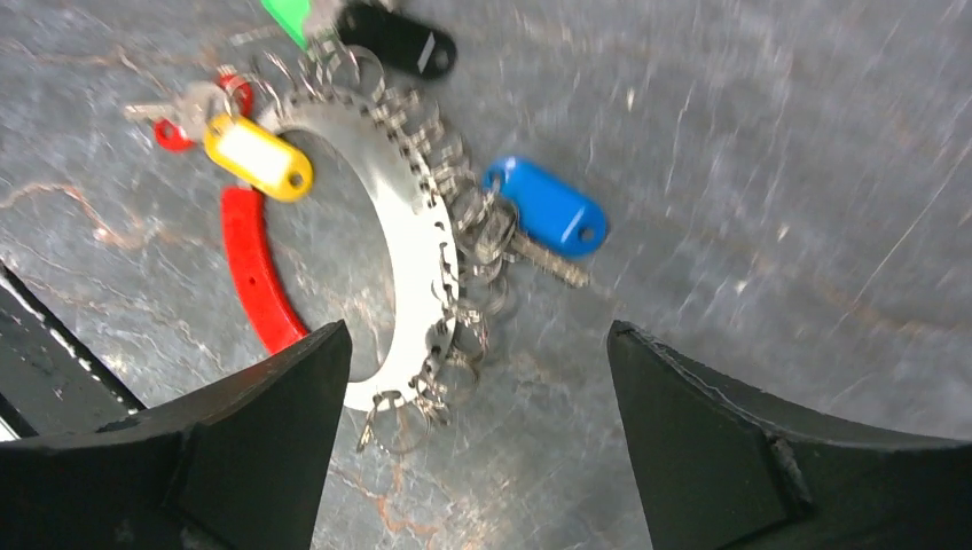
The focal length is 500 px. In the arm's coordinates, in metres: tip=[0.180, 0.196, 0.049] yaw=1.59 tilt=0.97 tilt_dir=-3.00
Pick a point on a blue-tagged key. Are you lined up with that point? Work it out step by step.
Blue-tagged key: at (562, 218)
Where the gripper would land, going straight down: (496, 328)
Error right in the image ≈ 0.025 m
Error up in the image ≈ 0.040 m
Image right, in the arm's axes = (cos(yaw), sin(yaw)) = (cos(1.59), sin(1.59)) = (-0.019, 1.000)
Image up, in the arm's axes = (-sin(yaw), cos(yaw)) = (-1.000, -0.019)
Move = error right * image right + error up * image up = 0.025 * (-0.019, 1.000) + 0.040 * (-1.000, -0.019) = (-0.040, 0.024) m
New position = tip + move = (0.180, 0.196) + (-0.040, 0.024) = (0.140, 0.220) m
Distance to move = sqrt((-0.040)^2 + 0.024^2) = 0.047 m
Lined up (within 0.02 m)? 0.047 >= 0.02, so no
